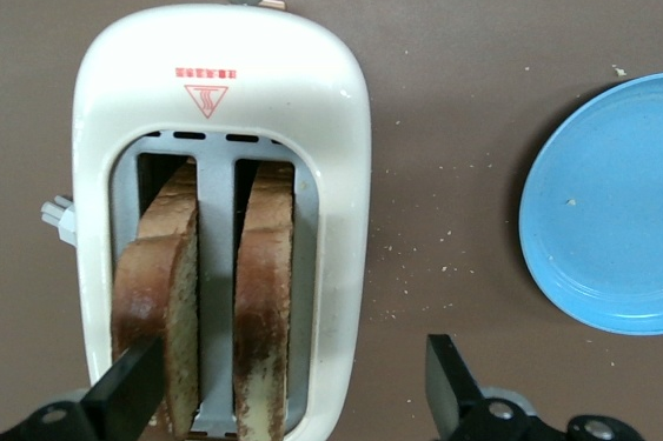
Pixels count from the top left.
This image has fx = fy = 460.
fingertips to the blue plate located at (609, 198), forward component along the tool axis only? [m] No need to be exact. 0.18
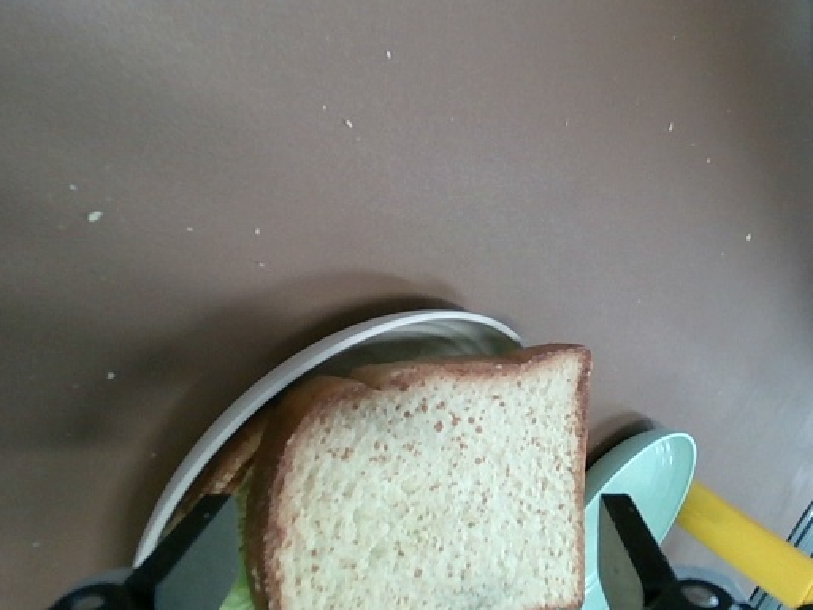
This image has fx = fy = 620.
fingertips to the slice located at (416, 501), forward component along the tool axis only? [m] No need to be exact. 0.05
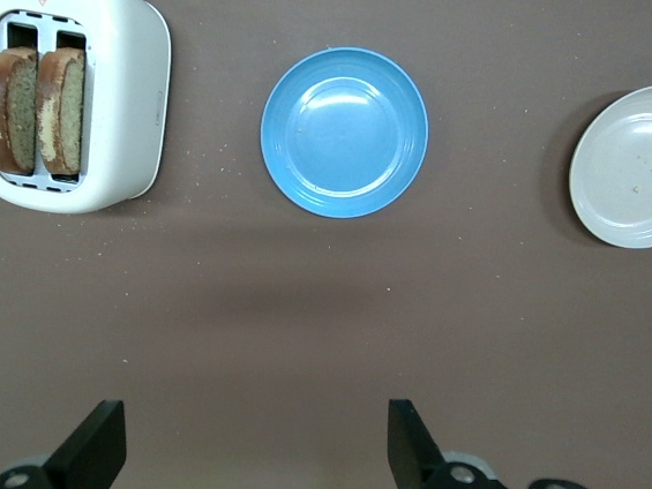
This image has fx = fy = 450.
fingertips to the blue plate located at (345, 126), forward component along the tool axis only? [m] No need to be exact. 0.40
